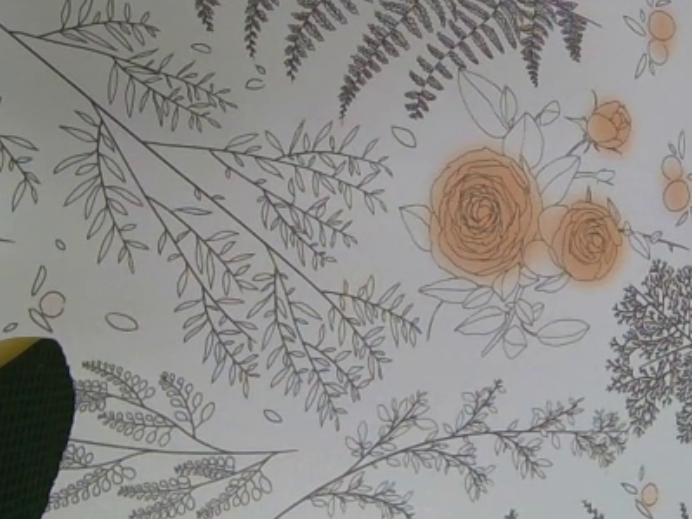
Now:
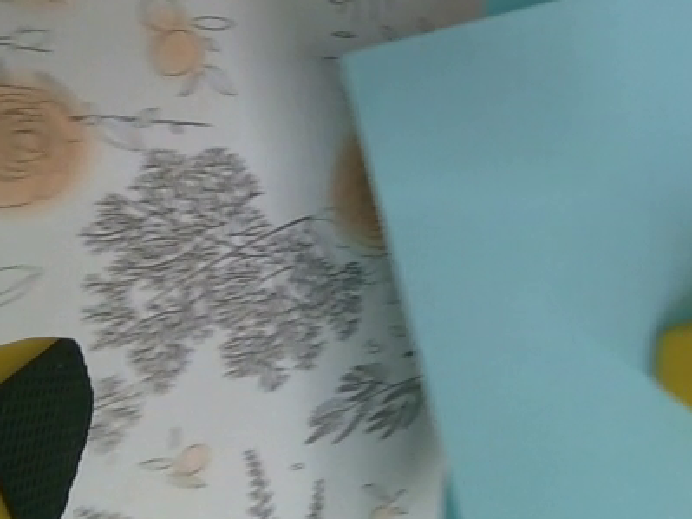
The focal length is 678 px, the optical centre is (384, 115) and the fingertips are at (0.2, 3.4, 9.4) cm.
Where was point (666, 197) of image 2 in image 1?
out of view
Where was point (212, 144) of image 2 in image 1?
[688, 263]
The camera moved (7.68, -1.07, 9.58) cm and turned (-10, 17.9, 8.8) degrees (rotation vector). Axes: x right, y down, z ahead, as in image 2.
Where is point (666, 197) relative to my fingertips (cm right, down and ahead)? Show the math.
Match in image 1: out of view, so can't triangulate
Depth by eye ≈ 16.5 cm
Right of the camera = (x − centre x) × depth ÷ focal length = (666 − 384) × 16.5 ÷ 678 = 6.9 cm
Down from the camera = (y − centre y) × depth ÷ focal length = (197 − 115) × 16.5 ÷ 678 = 2.0 cm
From the fingertips = (right, down, depth) − fingertips = (6.9, 2.0, 16.5) − (0.2, 3.4, 9.4) = (6.7, -1.4, 7.1) cm
Would the fingertips close on that exact spot? no
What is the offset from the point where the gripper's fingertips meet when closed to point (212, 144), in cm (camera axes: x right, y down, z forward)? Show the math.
Match in image 1: (688, 263)
Lens distortion: small
Without the rotation = (688, 263) rotated by (10, -17.9, -8.8) degrees = (464, 107)
Shift in x = 464 − 212 = 252 px
Pixels from centre = 464 − 384 = 80 px
Depth = (focal length × move right − pixels from centre × move ahead) ÷ shift = (678 × 7.68 − 80 × 9.58) ÷ 252 = (5207.04 − 766.4) ÷ 252 = 4440.64 ÷ 252 = 17.6 cm
Right of the camera = (x − centre x) × depth ÷ focal length = (212 − 384) × 17.6 ÷ 678 = -4.5 cm
Down from the camera = (y − centre y) × depth ÷ focal length = (144 − 115) × 17.6 ÷ 678 = 0.8 cm
From the fingertips = (right, down, depth) − fingertips = (-4.5, 0.8, 17.6) − (0.2, 3.4, 9.4) = (-4.7, -2.6, 8.2) cm
Would the fingertips close on that exact spot? no
